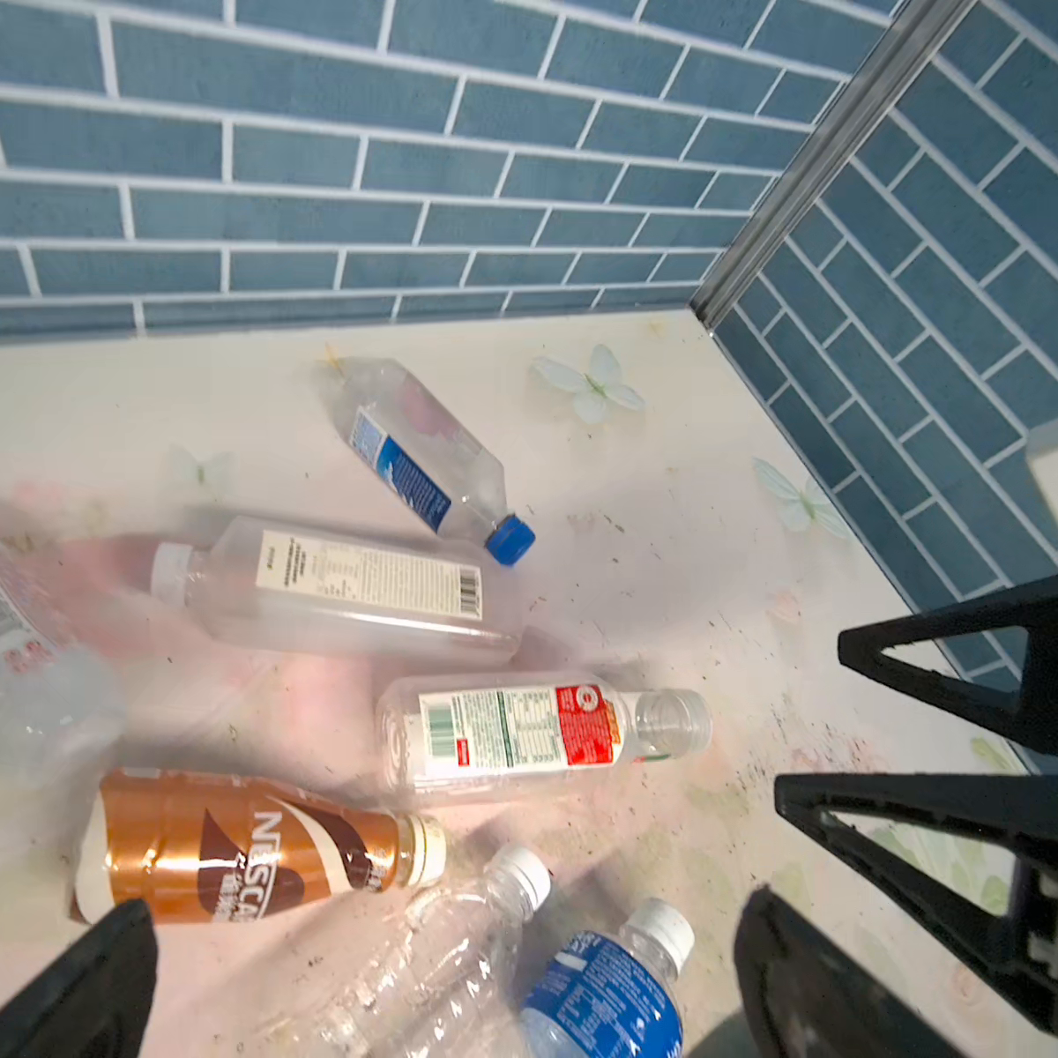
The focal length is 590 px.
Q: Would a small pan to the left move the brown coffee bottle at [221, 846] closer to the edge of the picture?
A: no
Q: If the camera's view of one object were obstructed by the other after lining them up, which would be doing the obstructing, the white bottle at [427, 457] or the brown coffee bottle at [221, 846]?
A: the brown coffee bottle
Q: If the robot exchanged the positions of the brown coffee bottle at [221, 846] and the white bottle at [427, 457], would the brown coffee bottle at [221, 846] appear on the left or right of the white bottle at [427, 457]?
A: right
